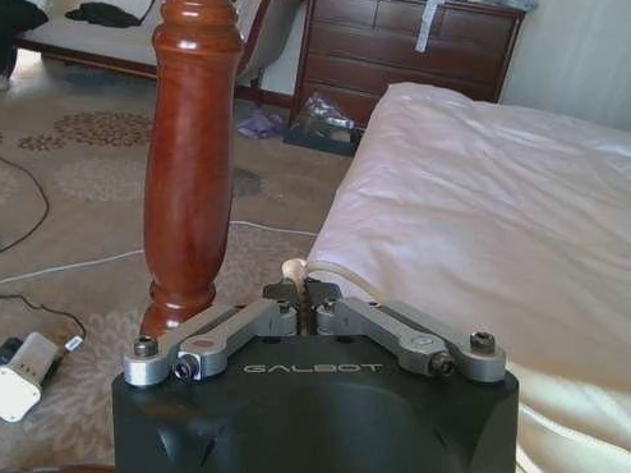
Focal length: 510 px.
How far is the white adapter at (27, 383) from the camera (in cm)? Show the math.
Physical size: about 8.8 cm
Edges: (7, 364), (40, 395)
Size in pixels = sqrt((40 - 7)^2 + (395 - 364)^2) = 45 px
Depth = focal length * physical size / size in pixels = 510 * 8.8 / 45 = 99.7 cm
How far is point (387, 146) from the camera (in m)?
0.947
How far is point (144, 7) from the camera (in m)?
3.660
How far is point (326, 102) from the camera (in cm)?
304.1
